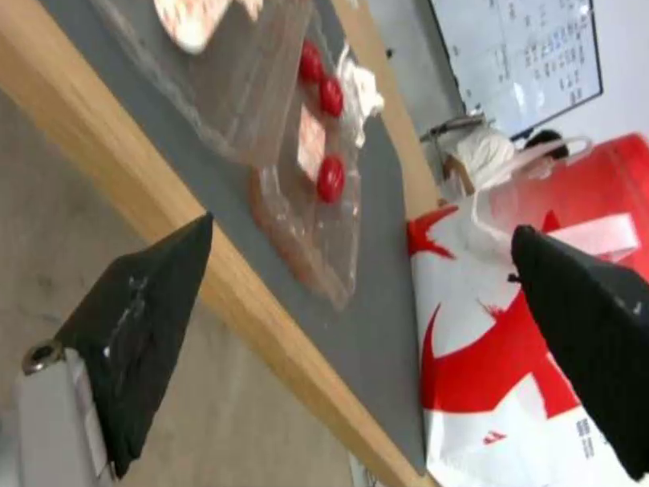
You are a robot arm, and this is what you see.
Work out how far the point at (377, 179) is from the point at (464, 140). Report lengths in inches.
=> 78.9 inches.
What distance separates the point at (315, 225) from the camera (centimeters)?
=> 30.1 centimeters.
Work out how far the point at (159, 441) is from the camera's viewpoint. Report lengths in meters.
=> 1.004 meters.
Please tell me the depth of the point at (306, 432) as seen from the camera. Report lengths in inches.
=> 63.4 inches.
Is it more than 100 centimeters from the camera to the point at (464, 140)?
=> Yes.
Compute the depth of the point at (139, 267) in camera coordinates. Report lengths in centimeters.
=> 9.4 centimeters.
